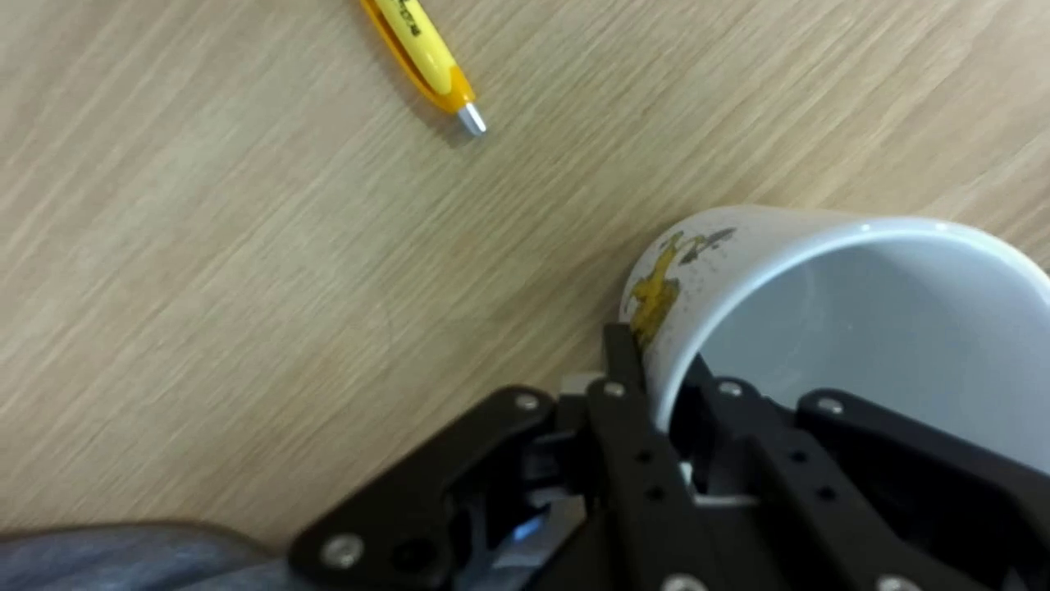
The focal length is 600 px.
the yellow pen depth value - 17.3 centimetres
